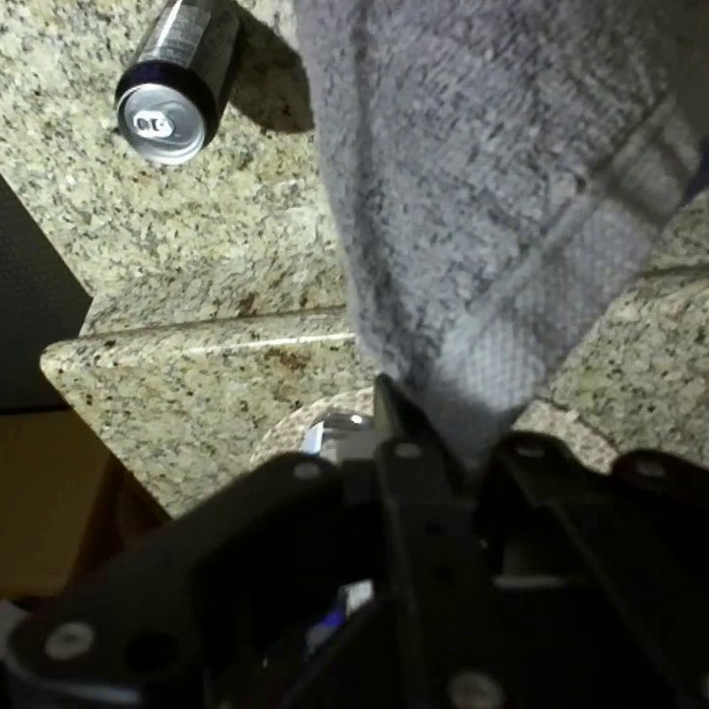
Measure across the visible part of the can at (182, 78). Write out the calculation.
True size ≈ 6.2 cm
Endpoints: (132, 62), (228, 93)
Size in pixels = √((228 − 132)² + (93 − 62)²) = 101 px
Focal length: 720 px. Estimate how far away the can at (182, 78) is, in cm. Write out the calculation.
Depth = focal length × true size / size in pixels = 720 × 6.2 / 101 = 44.2 cm
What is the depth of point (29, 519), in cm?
203.9
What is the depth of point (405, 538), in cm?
9.6
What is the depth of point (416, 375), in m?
0.138
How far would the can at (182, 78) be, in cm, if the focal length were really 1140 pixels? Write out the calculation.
Depth = focal length × true size / size in pixels = 1140 × 6.2 / 101 = 70.0 cm
